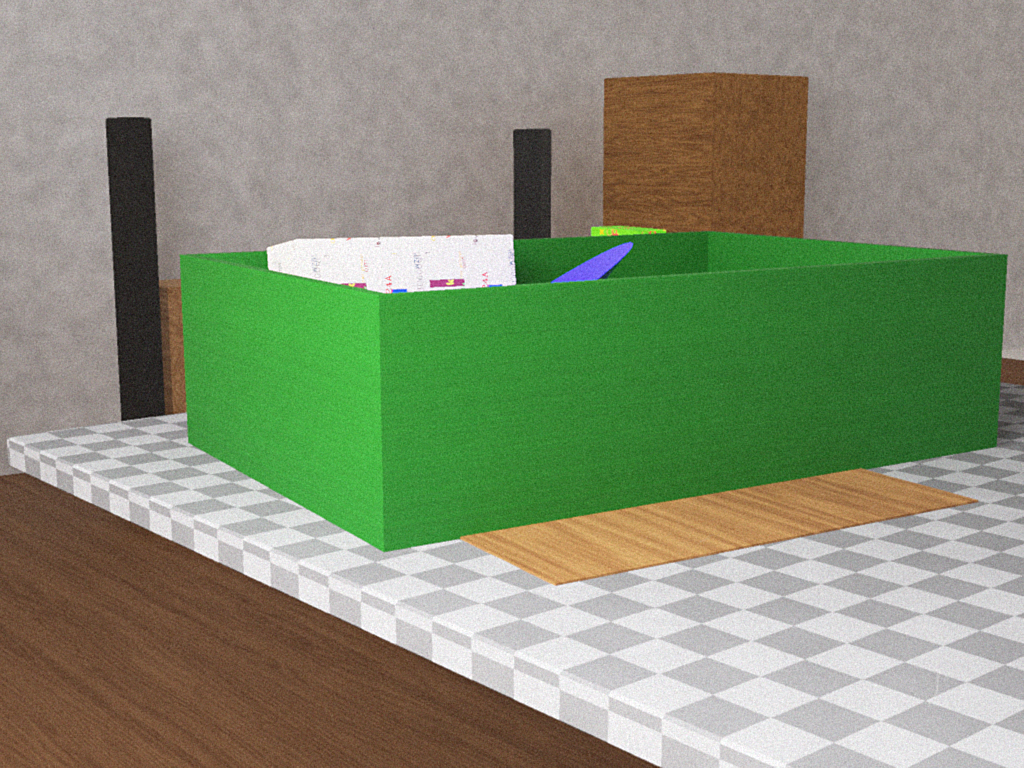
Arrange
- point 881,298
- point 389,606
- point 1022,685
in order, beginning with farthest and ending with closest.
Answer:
point 881,298, point 389,606, point 1022,685

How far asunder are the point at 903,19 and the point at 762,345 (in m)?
4.827

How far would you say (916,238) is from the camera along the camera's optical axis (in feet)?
18.649

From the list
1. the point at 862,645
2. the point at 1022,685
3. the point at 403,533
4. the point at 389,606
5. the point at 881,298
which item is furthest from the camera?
the point at 881,298

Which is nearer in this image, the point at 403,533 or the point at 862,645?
the point at 862,645

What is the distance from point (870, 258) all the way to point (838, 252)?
0.042 metres

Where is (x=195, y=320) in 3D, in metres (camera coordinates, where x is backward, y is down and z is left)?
(-1.195, -0.055, 0.275)

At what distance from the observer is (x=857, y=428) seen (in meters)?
1.121

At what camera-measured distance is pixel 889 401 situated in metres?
1.136

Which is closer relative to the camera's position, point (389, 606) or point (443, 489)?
point (389, 606)

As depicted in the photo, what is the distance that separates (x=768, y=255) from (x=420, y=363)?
63.2 centimetres

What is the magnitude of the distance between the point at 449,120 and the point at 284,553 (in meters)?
3.652

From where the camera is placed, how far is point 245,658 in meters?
2.458

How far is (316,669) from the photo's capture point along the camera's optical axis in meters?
2.405

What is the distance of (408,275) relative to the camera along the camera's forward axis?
121.4cm

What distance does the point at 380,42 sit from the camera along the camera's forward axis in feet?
13.981

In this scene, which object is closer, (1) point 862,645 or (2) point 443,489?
(1) point 862,645

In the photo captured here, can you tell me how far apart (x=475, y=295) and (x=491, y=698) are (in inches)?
58.22

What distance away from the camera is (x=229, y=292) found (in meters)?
1.115

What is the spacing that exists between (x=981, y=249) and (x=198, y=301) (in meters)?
5.277

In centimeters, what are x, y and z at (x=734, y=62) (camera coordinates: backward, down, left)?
(-503.1, -117.5, -81.3)

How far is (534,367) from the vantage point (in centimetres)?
94.9

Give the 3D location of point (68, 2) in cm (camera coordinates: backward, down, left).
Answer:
(-374.7, -103.8, 120.7)
